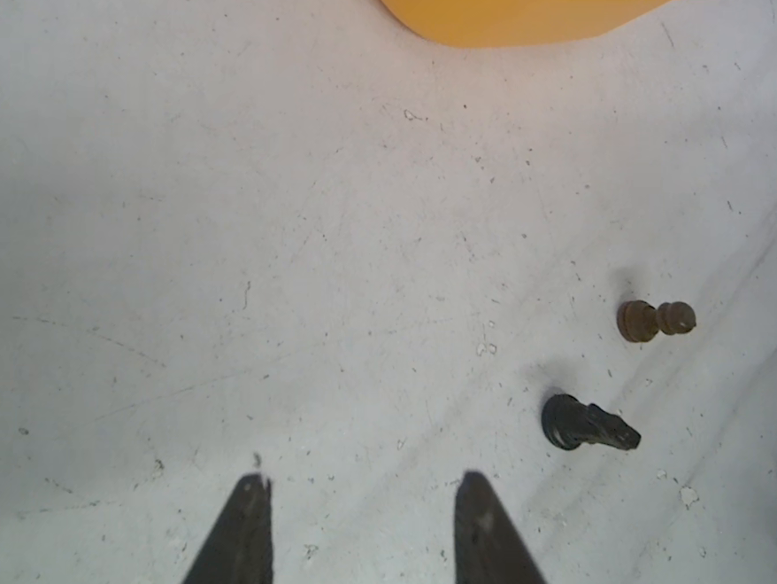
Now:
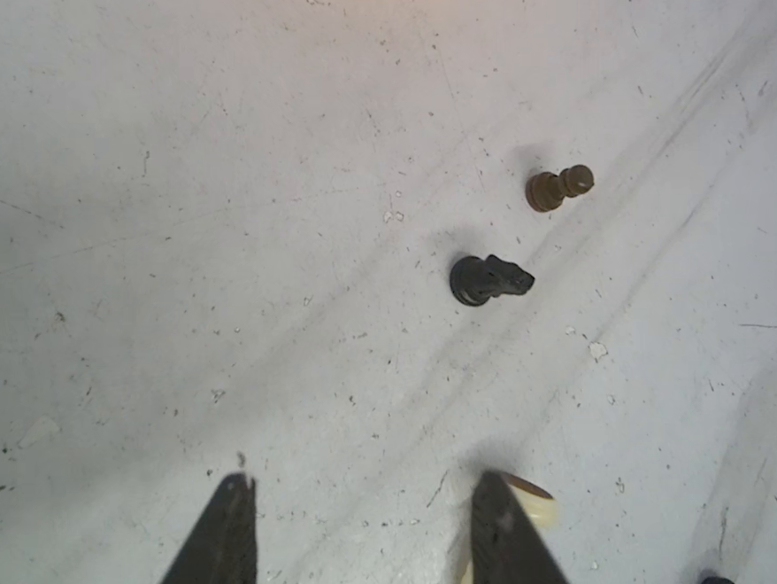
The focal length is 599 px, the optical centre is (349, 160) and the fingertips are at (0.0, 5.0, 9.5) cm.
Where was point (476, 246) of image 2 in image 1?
[568, 381]
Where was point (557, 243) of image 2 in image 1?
[649, 376]
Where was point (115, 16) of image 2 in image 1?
[221, 136]
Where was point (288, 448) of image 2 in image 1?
out of view
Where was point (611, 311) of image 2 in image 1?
[702, 451]
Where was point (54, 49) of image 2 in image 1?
[162, 172]
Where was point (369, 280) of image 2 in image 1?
[462, 420]
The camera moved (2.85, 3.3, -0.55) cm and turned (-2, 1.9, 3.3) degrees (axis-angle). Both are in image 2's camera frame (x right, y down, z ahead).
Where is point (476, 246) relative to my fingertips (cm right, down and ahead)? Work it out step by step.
Match in image 1: (568, 381)
Lens distortion: small, but non-square pixels can throw off triangulation
Estimated depth ≈ 23.4 cm
Right of the camera ≈ 4.9 cm
Down from the camera ≈ 3.1 cm
Offset = (right, down, depth) - fingertips = (4.9, 3.1, 23.4) - (0.0, 5.0, 9.5) = (4.9, -1.9, 13.9) cm
Would closing now pinch that exact spot? no
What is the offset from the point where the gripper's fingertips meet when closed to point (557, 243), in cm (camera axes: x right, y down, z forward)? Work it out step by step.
Match in image 1: (649, 376)
Lens distortion: small, but non-square pixels can throw off triangulation
Estimated depth ≈ 25.3 cm
Right of the camera ≈ 8.8 cm
Down from the camera ≈ 3.3 cm
Offset = (right, down, depth) - fingertips = (8.8, 3.3, 25.3) - (0.0, 5.0, 9.5) = (8.8, -1.7, 15.8) cm
Would closing now pinch that exact spot? no
